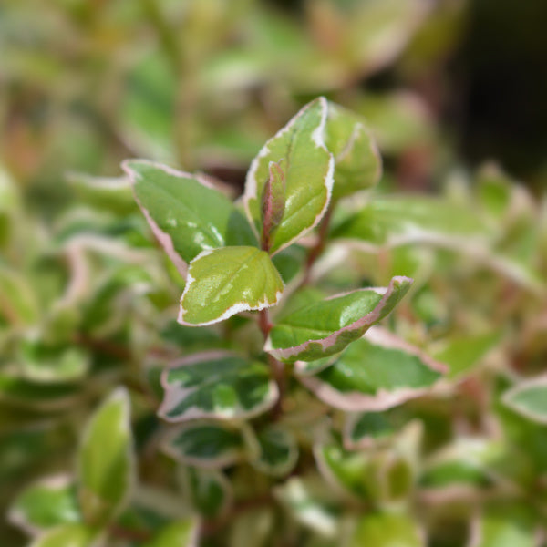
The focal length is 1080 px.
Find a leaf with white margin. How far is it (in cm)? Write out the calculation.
Position in the image: (298, 175)
Endpoints: (273, 253), (316, 98)
Apparent size = √((316 - 273)² + (253 - 98)²) = 161 px
Actual size ≈ 2.1 cm
Distance = focal length · actual size / apparent size = 1080 · 2.1 / 161 = 14.1 cm
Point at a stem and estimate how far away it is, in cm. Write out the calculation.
Position in the image: (273, 366)
Endpoints: (263, 309), (282, 413)
Apparent size = √((282 - 263)² + (413 - 309)²) = 106 px
Actual size ≈ 1.5 cm
Distance = focal length · actual size / apparent size = 1080 · 1.5 / 106 = 15.3 cm
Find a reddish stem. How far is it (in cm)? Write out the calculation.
Position in the image: (317, 245)
Endpoints: (303, 284), (331, 206)
Apparent size = √((331 - 303)² + (284 - 206)²) = 83 px
Actual size ≈ 1.3 cm
Distance = focal length · actual size / apparent size = 1080 · 1.3 / 83 = 16.9 cm
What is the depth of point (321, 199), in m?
0.139
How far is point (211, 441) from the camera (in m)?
0.166
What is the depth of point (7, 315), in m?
0.192
